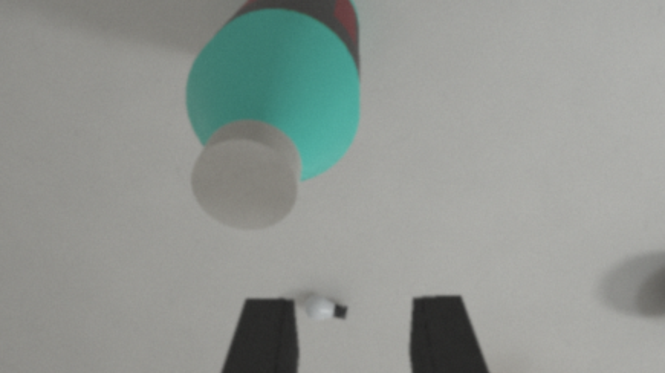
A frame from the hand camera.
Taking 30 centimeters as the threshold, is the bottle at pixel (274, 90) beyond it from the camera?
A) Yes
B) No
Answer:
B
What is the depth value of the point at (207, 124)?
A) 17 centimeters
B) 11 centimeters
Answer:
A
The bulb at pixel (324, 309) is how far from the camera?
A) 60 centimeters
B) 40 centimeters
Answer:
B
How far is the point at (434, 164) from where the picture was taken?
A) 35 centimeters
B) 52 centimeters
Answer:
A
